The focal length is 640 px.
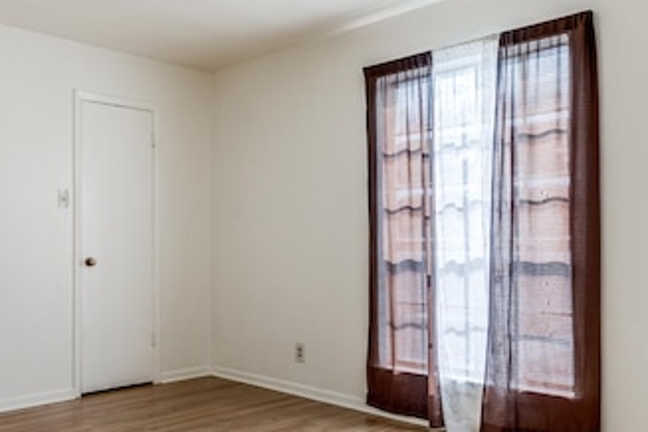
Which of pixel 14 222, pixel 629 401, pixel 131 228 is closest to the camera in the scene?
pixel 629 401

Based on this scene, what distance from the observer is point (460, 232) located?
13.0 ft

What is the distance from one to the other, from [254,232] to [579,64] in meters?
2.60

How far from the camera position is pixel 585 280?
3501 millimetres

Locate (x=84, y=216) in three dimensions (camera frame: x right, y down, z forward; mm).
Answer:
(-1800, 4, 4546)

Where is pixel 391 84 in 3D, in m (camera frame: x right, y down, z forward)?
(0.41, -0.85, 4.33)

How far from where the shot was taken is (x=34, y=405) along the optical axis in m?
4.13

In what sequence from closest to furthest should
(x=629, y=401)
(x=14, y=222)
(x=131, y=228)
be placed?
(x=629, y=401), (x=14, y=222), (x=131, y=228)

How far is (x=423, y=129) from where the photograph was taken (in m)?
4.14

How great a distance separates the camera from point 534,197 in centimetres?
366

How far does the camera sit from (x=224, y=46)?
4.89 m

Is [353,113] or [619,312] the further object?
[353,113]

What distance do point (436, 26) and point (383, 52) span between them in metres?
0.39

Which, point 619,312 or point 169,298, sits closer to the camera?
point 619,312

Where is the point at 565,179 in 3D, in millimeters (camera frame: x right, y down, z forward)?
(1216, -184, 3590)

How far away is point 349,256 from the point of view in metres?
4.54

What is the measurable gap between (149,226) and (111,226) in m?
0.36

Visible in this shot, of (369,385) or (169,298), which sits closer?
(369,385)

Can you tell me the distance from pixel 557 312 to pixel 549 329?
10 cm

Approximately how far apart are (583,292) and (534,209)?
49cm

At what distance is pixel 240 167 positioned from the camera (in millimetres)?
5295

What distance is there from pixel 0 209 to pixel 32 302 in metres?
0.69

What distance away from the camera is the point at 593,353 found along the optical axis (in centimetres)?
347
